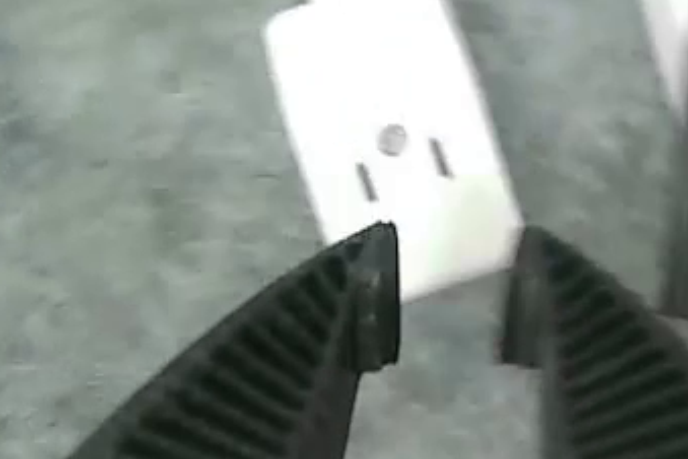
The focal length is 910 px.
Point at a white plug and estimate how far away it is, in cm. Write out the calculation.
Location: (372, 74)
Edges: (294, 148), (480, 88)
Size in pixels = √((480 - 294)² + (148 - 88)²) = 195 px
Actual size ≈ 3.2 cm
Depth = focal length × actual size / size in pixels = 910 × 3.2 / 195 = 14.9 cm
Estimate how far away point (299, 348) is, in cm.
10.3
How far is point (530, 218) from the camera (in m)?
0.171
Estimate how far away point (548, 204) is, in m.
0.171
